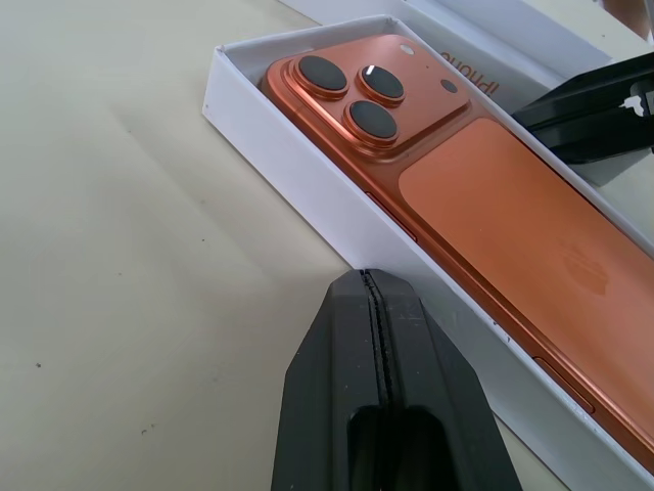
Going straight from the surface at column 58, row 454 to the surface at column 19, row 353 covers 2.1 centimetres.
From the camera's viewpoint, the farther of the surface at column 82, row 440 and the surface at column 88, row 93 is the surface at column 88, row 93.
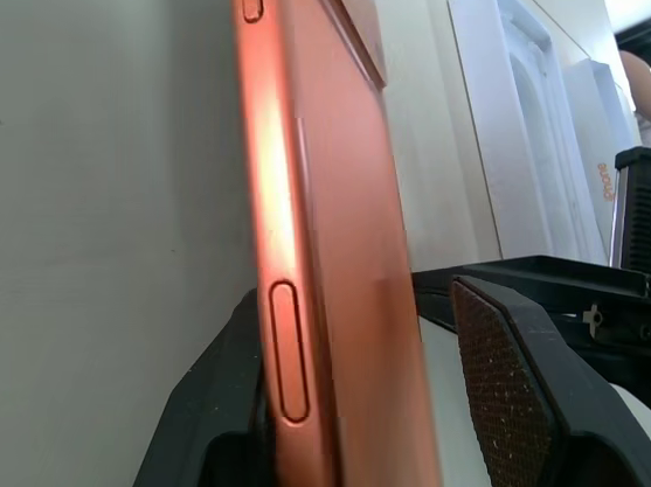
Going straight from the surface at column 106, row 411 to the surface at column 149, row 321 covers 1.7 centimetres.
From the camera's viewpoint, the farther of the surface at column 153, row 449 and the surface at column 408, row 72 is the surface at column 408, row 72.
